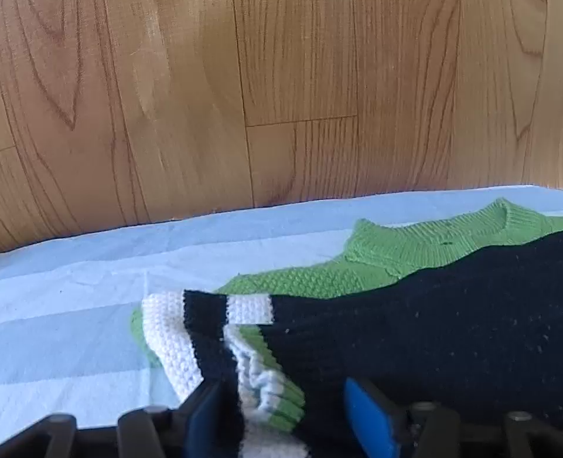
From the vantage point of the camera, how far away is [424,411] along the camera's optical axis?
9.3 cm

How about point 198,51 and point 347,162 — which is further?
point 347,162

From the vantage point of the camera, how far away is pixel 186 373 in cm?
15.0

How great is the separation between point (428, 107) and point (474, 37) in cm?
7.6

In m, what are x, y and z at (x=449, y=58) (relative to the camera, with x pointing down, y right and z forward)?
(-0.145, 0.137, 0.326)

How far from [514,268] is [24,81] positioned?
34.0 cm

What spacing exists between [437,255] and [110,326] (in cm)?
19.9

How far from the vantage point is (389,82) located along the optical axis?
330 mm

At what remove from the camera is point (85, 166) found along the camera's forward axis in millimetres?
311

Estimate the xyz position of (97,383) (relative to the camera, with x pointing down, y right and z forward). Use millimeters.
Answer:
(72, -90, 189)

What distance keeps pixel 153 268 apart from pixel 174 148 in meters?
0.10

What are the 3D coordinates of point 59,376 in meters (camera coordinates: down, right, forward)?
(0.072, -0.115, 0.195)

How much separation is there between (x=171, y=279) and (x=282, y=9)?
0.668 feet

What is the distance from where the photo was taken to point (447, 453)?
0.07m

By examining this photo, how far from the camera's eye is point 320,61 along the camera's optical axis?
0.31 meters

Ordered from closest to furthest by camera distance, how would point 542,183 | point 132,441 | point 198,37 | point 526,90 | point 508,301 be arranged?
point 132,441, point 508,301, point 198,37, point 526,90, point 542,183

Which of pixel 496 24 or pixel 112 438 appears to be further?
pixel 496 24

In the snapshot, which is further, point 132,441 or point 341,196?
point 341,196

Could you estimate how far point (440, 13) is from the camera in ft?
1.00

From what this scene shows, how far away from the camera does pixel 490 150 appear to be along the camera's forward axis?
37.3 centimetres

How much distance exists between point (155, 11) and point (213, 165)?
5.03 inches

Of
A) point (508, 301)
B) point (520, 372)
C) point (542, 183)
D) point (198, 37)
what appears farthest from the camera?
point (542, 183)

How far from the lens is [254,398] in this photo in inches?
5.31
